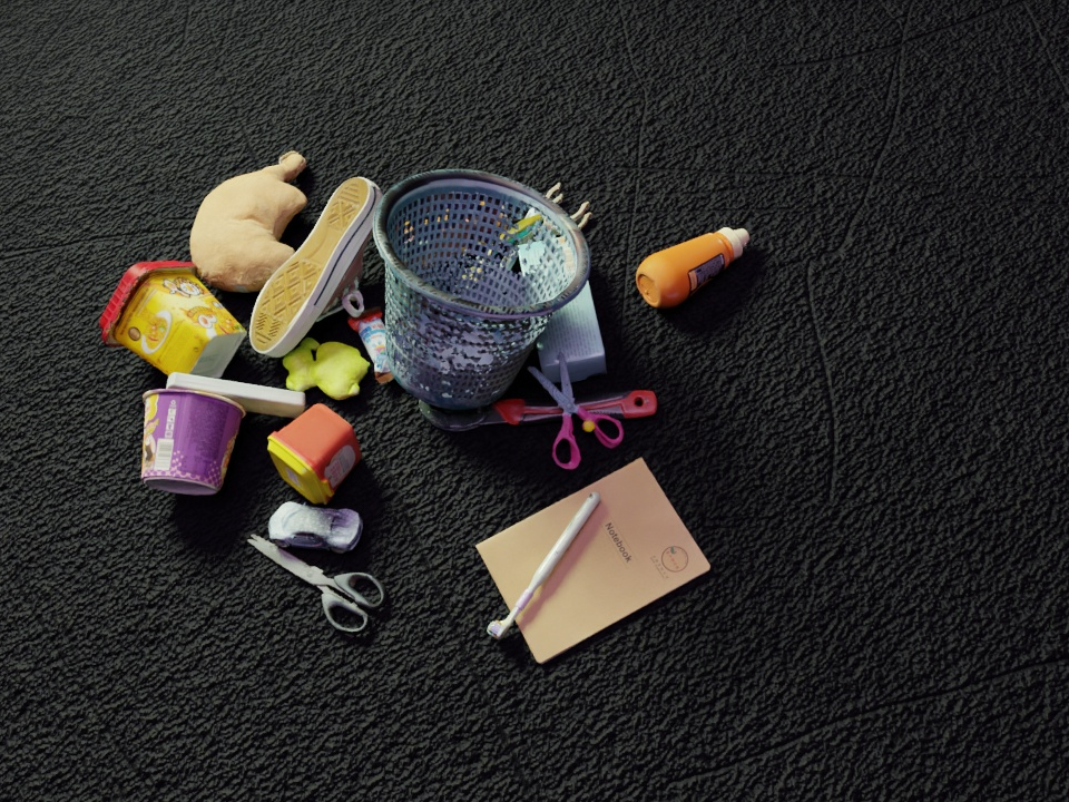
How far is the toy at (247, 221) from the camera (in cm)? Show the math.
Endpoints: (251, 171), (250, 292)
Physical span ≈ 15.2 cm
Span in the image = sqrt((251 - 250)^2 + (292 - 171)^2) = 121 px
Focal length ≈ 1020 px
Distance from the camera = focal length * physical span / span in the image = 1020 * 15.2 / 121 = 128.1 cm
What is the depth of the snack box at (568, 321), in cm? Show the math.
Endpoints: (532, 246), (557, 381)
Physical span ≈ 16.1 cm
Span in the image = sqrt((557 - 532)^2 + (381 - 246)^2) = 137 px
Distance from the camera = focal length * physical span / span in the image = 1020 * 16.1 / 137 = 119.9 cm
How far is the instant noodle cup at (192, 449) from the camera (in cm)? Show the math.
Endpoints: (192, 391), (192, 495)
Physical span ≈ 11.6 cm
Span in the image = 495 - 391 = 104 px
Distance from the camera = focal length * physical span / span in the image = 1020 * 11.6 / 104 = 113.8 cm
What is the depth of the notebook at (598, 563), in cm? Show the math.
Endpoints: (505, 603), (675, 509)
Physical span ≈ 20.7 cm
Span in the image = sqrt((675 - 505)^2 + (603 - 509)^2) = 194 px
Distance from the camera = focal length * physical span / span in the image = 1020 * 20.7 / 194 = 108.8 cm
